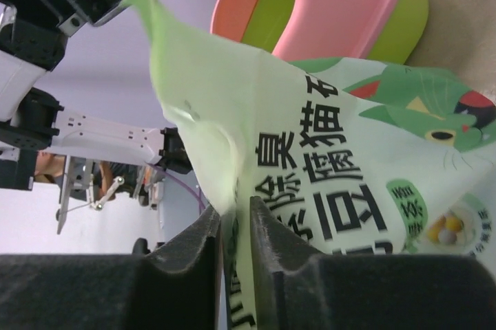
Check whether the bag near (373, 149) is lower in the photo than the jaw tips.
No
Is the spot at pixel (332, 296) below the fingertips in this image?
Yes
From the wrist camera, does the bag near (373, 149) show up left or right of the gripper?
Right
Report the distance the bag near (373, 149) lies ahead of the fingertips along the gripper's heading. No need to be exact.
2 cm
